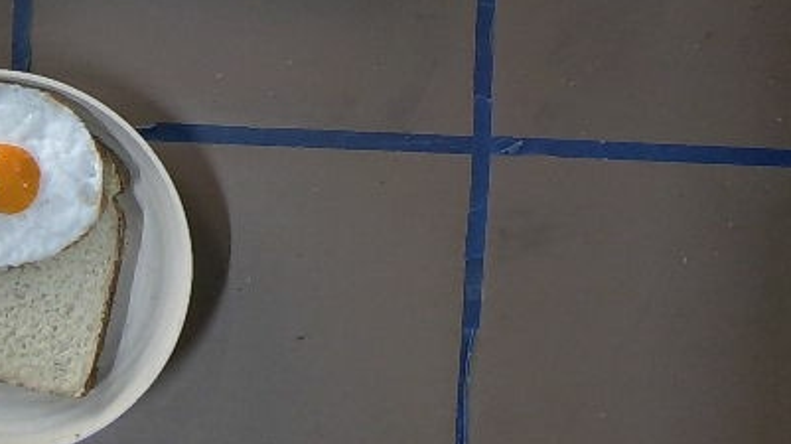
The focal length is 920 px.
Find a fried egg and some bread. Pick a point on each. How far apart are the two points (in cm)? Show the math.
Fried egg: at (10, 172), depth: about 45.4 cm
Bread: at (28, 322), depth: about 47.2 cm
Gap in the image plane: about 7.8 cm
Depth gap = 47.2 - 45.4 = 1.8 cm
Straight-line distance = sqrt(gap in the image plane^2 + depth gap^2) = sqrt(7.8^2 + 1.8^2) = 8.0 cm
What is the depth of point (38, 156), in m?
0.46
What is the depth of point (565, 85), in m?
0.51
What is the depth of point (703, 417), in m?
0.52
